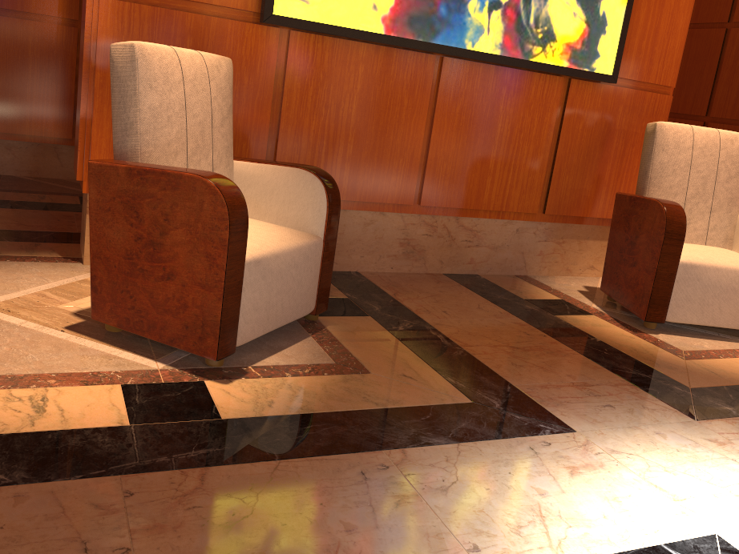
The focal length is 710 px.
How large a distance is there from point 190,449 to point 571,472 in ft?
3.26

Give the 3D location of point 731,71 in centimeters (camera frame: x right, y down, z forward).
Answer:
(307, -174, 596)

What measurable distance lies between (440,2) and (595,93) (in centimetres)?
113

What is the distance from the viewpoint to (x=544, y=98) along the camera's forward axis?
3756 millimetres

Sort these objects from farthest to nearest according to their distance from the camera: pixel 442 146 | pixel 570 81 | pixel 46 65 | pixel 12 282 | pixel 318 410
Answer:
pixel 46 65 > pixel 570 81 > pixel 442 146 > pixel 12 282 > pixel 318 410

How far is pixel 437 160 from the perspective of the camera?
3.60 m

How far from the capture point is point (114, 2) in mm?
2789

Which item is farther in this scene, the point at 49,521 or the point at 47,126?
the point at 47,126

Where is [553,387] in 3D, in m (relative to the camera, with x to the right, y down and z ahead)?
(0.64, 0.38, 2.49)

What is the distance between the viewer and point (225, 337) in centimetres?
219

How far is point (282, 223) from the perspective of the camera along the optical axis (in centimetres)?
271

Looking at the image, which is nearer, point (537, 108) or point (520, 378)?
point (520, 378)

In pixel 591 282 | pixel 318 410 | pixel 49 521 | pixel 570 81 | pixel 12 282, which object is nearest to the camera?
pixel 49 521

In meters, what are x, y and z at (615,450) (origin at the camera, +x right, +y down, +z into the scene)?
(0.71, 0.50, 2.09)

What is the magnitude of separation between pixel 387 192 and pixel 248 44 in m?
0.99

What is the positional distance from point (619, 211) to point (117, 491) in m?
2.91

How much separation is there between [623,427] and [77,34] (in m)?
4.25

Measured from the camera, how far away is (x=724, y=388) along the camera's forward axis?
107 inches

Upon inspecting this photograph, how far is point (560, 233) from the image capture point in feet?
13.5

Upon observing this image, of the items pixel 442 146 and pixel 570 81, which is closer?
pixel 442 146

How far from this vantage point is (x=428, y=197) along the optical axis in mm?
3642

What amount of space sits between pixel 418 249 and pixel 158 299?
5.89 feet

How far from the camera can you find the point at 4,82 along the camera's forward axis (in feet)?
15.1
